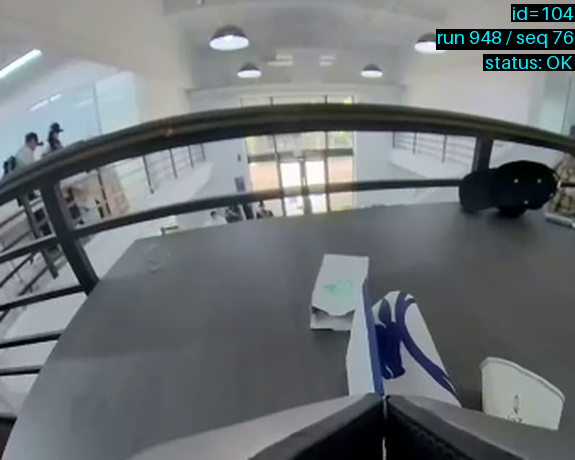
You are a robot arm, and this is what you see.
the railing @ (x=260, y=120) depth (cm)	68
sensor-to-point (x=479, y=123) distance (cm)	69
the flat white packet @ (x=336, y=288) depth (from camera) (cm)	31
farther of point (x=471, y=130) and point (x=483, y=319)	point (x=471, y=130)
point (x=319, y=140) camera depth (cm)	688
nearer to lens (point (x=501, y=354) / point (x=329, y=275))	point (x=501, y=354)
